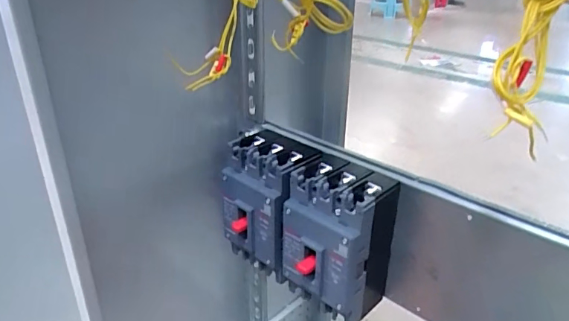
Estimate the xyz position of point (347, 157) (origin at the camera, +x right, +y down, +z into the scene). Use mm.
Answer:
(57, -3, 404)

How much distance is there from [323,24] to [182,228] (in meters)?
0.425

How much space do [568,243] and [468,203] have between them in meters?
0.068

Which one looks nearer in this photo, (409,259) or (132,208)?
(409,259)

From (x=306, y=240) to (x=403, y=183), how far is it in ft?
0.307

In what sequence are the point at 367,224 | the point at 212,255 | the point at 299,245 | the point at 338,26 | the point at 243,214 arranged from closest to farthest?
the point at 338,26 → the point at 367,224 → the point at 299,245 → the point at 243,214 → the point at 212,255

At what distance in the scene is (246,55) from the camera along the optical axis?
471 millimetres

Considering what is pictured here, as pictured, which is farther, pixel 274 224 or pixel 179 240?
pixel 179 240

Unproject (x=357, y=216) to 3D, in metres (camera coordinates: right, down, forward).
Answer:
(0.057, 0.043, 0.346)

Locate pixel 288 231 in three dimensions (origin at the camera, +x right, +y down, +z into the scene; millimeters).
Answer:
(4, 62, 389)

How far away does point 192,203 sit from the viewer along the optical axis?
2.062 ft

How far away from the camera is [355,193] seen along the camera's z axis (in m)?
0.360

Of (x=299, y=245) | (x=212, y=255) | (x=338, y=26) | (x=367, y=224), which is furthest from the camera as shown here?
(x=212, y=255)

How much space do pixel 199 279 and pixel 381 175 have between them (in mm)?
400

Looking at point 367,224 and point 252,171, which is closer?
point 367,224

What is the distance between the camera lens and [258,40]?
1.507 ft

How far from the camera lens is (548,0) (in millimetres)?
203

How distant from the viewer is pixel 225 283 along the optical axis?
0.657 metres

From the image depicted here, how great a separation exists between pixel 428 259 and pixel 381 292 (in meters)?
0.066

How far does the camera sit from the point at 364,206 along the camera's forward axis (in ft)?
1.109

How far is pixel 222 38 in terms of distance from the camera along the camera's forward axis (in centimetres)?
35.0

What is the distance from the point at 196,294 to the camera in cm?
67.8

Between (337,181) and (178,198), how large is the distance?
1.083 feet
